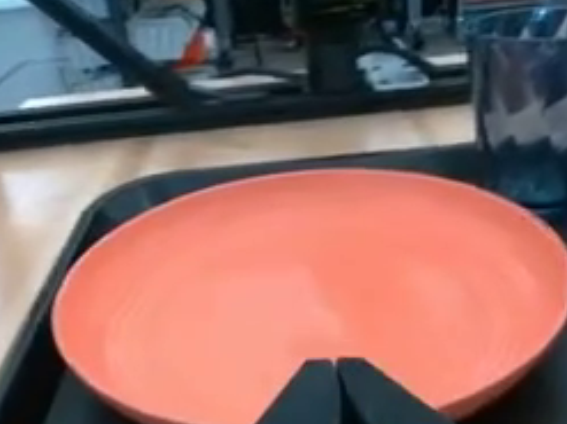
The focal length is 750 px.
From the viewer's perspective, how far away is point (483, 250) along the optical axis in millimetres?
385

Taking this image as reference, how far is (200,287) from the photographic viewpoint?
39.9 cm

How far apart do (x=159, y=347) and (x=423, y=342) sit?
126 mm

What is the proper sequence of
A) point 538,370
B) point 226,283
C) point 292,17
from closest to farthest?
1. point 538,370
2. point 226,283
3. point 292,17

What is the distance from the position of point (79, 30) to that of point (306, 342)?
0.43m

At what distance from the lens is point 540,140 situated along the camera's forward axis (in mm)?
441

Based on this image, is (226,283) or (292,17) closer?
(226,283)

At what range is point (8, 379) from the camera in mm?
317

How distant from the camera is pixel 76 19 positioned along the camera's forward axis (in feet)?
2.17

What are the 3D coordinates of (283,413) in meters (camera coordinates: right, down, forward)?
(0.000, 0.023, 0.084)

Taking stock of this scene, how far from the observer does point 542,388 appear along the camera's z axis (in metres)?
0.32

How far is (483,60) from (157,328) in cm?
24.0

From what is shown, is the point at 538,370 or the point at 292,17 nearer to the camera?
the point at 538,370

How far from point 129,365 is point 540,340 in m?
0.18

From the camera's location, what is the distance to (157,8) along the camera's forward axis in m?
2.73

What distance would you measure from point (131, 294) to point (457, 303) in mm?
164

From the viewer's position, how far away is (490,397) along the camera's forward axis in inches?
11.00

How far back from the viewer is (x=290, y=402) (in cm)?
8.7

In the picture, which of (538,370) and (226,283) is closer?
(538,370)

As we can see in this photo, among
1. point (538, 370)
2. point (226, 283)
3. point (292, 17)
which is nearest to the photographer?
point (538, 370)

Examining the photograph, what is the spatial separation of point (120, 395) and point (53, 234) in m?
0.24

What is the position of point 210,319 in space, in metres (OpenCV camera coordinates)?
(-0.038, 0.056, 0.378)

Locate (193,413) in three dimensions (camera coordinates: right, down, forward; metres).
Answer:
(-0.038, 0.086, 0.309)
